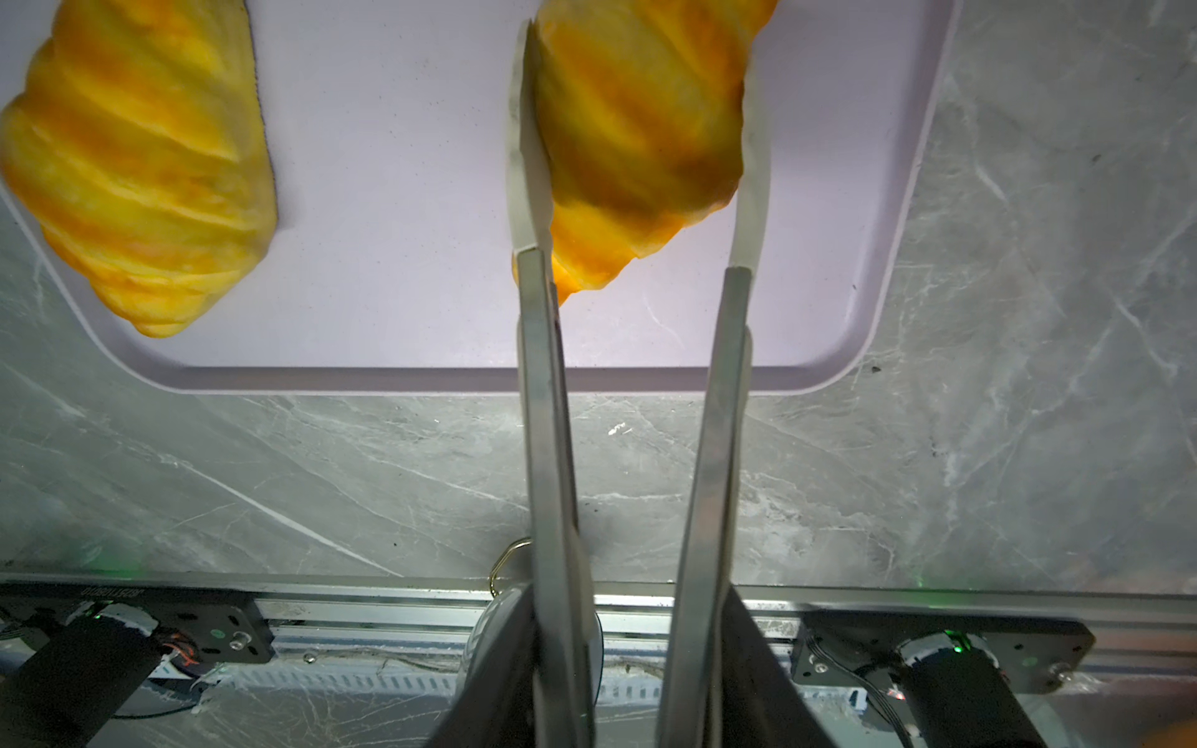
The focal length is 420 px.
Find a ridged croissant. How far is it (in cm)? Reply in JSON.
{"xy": [642, 63], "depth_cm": 11.8}
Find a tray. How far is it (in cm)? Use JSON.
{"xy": [376, 302], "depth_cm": 20.7}
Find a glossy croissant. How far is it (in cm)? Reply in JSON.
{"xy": [134, 162], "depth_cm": 14.2}
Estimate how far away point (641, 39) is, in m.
0.12
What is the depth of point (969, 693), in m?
0.28
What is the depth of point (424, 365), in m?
0.22
